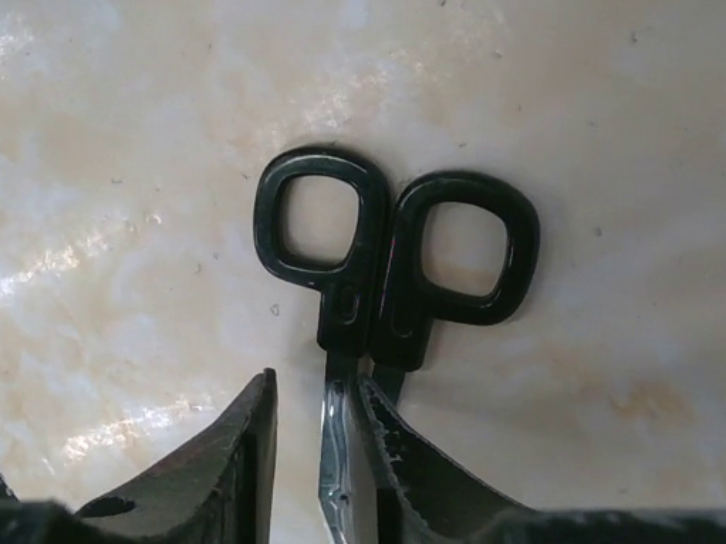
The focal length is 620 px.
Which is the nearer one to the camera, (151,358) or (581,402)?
(581,402)

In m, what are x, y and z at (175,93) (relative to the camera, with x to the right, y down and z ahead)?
(-0.044, -0.042, 0.143)

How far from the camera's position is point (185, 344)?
16.5 cm

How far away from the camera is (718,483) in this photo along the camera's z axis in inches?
5.39

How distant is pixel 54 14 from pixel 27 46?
1.2 centimetres

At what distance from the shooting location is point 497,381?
5.65 inches

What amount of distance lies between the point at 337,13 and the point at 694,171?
0.08m

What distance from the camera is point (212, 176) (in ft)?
0.48

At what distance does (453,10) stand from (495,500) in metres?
0.09

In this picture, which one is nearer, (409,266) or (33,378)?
(409,266)

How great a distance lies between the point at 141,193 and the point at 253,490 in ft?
0.27

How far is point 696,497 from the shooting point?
0.14 meters

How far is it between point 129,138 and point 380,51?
0.07 meters

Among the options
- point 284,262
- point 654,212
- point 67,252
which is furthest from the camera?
point 67,252

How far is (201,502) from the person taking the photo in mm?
72

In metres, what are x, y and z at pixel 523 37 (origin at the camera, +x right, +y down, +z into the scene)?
(0.030, -0.044, 0.120)

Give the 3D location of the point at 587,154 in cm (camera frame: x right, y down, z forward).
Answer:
(4.3, -2.3, 12.3)

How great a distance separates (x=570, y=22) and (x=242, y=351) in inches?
4.20

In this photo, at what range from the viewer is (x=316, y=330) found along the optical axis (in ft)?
0.50

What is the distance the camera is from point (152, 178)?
0.498ft

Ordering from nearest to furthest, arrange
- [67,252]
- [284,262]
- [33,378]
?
[284,262], [67,252], [33,378]

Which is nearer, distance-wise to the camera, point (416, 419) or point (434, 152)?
point (434, 152)

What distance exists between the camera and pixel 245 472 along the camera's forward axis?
0.10m
